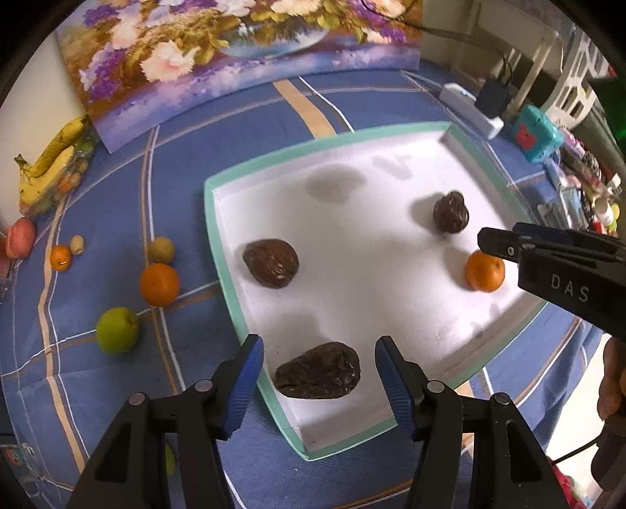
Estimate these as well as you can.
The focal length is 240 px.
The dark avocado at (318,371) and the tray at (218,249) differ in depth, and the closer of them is the dark avocado.
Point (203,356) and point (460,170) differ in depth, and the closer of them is point (203,356).
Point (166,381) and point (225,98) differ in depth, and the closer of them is point (166,381).
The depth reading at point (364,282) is 0.184 metres.
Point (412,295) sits 0.181 metres from the camera.
